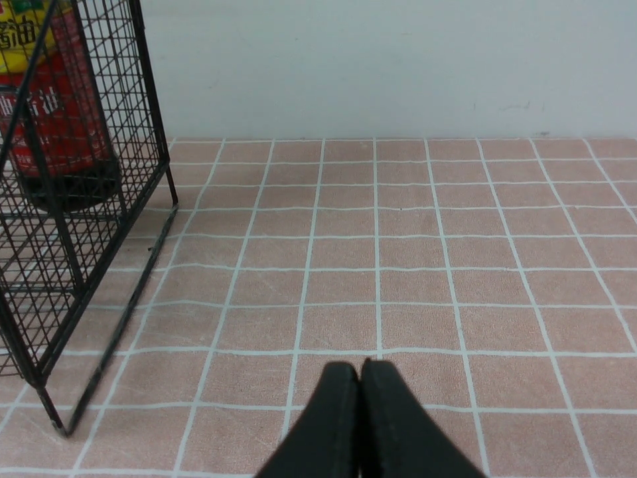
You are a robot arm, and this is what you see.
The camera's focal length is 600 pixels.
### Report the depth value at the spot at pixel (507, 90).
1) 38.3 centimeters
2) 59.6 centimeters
2) 59.6 centimeters

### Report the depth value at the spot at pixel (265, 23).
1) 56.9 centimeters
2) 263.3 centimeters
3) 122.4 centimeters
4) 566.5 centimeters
1) 56.9 centimeters

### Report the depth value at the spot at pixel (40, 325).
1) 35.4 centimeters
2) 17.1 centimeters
1) 35.4 centimeters

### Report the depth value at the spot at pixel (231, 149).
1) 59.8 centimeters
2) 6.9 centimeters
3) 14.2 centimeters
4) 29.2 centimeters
1) 59.8 centimeters

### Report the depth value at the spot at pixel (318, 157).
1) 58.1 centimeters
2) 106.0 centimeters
1) 58.1 centimeters

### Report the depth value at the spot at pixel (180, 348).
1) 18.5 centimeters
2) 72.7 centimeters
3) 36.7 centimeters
3) 36.7 centimeters

